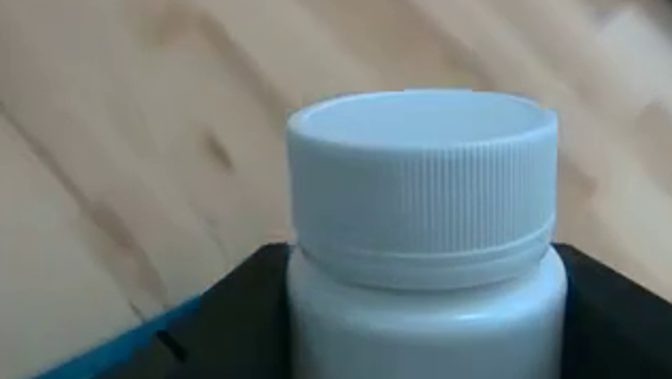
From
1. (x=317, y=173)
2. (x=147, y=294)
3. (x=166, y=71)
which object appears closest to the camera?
(x=317, y=173)

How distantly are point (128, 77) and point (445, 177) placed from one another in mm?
338

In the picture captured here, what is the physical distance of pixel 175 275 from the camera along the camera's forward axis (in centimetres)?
36.1

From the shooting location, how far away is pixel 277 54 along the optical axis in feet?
1.291

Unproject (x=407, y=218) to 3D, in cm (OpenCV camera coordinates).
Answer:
(0.8, 0.3, 7.7)

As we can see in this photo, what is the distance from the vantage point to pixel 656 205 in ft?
1.282

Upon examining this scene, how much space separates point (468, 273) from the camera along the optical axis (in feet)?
0.259

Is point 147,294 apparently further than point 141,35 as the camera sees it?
No

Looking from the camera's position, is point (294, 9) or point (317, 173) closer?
point (317, 173)

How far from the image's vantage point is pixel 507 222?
7.9 centimetres

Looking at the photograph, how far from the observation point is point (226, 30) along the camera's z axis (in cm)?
39.5

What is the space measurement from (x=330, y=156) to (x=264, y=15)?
33.6cm

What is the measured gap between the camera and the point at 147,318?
35.5cm

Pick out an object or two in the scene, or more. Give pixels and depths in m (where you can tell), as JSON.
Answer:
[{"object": "basket", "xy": [130, 345]}, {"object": "white ribbed cap", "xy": [424, 165], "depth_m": 0.075}]

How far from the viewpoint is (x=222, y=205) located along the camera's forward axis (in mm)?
371

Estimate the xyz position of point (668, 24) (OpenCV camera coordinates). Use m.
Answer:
(0.208, -0.103, 0.419)

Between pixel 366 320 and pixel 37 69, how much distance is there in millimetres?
352

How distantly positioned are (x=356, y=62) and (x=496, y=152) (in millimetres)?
327
